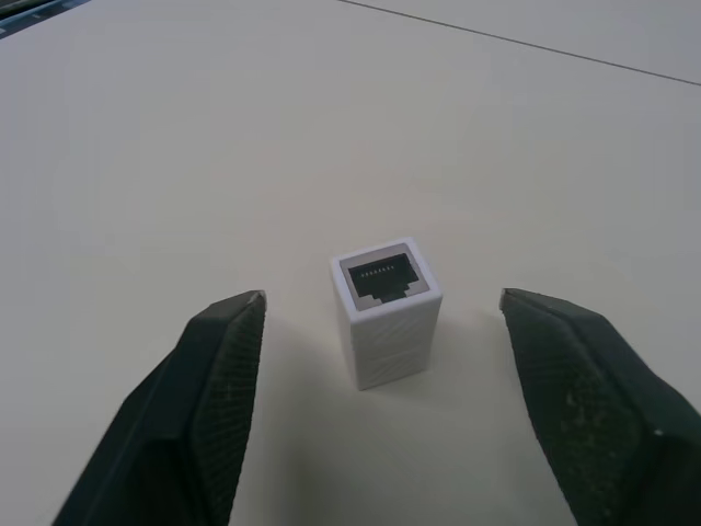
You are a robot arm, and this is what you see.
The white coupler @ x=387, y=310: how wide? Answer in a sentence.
Side to side, the width of the white coupler @ x=387, y=310 is about 0.8 in.

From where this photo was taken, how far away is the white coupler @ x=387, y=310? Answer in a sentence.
In this image, the depth of the white coupler @ x=387, y=310 is roughly 3.4 in.

